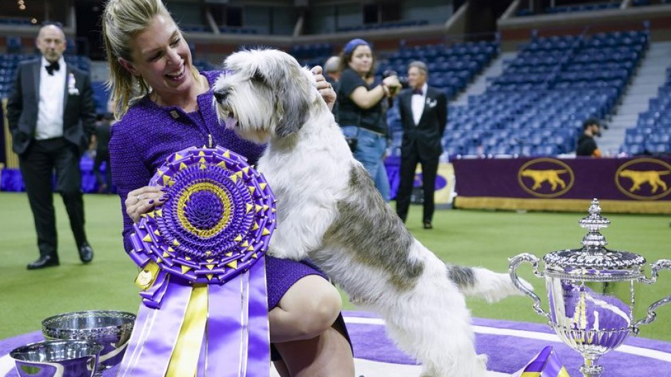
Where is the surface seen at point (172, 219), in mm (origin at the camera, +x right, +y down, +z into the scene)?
(-517, 98, 2285)

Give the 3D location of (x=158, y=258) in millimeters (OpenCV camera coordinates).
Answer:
(-557, 221, 2266)

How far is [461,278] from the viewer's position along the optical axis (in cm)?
247

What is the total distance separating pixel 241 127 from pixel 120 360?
108 cm

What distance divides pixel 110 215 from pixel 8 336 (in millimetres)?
6644

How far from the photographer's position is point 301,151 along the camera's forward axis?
2.35 metres

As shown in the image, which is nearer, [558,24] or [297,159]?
[297,159]

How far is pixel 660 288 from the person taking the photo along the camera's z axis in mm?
4617

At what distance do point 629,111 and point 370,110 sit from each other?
39.6 ft

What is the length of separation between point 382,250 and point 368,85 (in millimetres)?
3174

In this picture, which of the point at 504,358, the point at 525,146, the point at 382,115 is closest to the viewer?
the point at 504,358

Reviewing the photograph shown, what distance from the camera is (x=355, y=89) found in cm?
519

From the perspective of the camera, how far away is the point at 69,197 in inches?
214

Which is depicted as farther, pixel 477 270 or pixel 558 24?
pixel 558 24

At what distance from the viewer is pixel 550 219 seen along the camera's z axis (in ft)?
29.8

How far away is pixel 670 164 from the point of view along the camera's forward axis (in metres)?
9.00

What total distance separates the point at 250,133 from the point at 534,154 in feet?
34.6

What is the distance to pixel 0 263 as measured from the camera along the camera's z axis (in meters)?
5.94

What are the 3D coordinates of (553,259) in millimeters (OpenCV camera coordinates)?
(740, 242, 2422)

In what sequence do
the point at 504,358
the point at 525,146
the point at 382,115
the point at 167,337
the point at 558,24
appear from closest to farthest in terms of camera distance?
the point at 167,337
the point at 504,358
the point at 382,115
the point at 525,146
the point at 558,24

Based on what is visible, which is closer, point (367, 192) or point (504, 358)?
point (367, 192)

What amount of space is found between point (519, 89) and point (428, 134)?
35.0ft

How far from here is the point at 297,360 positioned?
253 centimetres
